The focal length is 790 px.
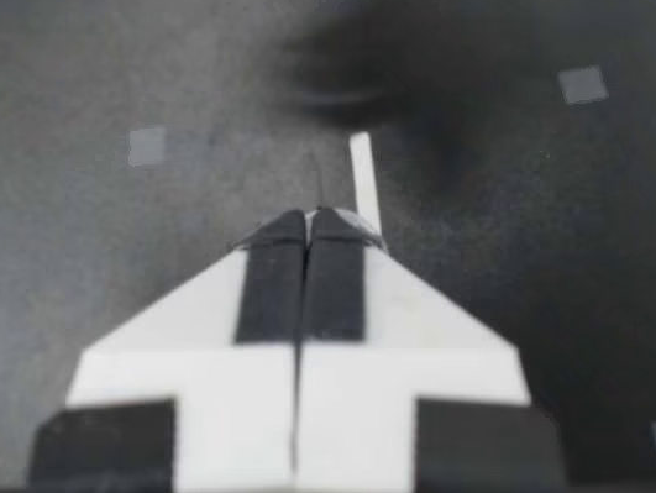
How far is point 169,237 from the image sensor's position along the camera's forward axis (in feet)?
1.226

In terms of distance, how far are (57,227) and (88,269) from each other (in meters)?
0.031

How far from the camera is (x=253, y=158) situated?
0.392m

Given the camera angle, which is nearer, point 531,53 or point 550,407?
point 550,407

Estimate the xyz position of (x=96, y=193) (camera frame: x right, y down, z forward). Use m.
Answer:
(-0.115, -0.027, 0.390)

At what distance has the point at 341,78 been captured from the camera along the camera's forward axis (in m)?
0.409

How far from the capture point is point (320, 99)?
404 mm

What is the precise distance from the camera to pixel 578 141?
37.5cm

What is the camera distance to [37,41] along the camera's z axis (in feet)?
1.459

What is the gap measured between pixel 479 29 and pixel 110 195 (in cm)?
20.9

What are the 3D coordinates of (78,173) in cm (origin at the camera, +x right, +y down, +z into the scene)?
(-12.7, -3.7, 39.7)

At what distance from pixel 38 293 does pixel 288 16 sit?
0.659 feet

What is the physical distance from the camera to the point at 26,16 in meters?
0.455

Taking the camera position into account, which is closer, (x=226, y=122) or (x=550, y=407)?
(x=550, y=407)

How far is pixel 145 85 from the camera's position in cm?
42.2

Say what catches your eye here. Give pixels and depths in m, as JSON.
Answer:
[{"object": "strip", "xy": [365, 181], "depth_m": 0.378}]

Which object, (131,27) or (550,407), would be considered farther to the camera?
(131,27)

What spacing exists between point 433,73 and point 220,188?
123 mm
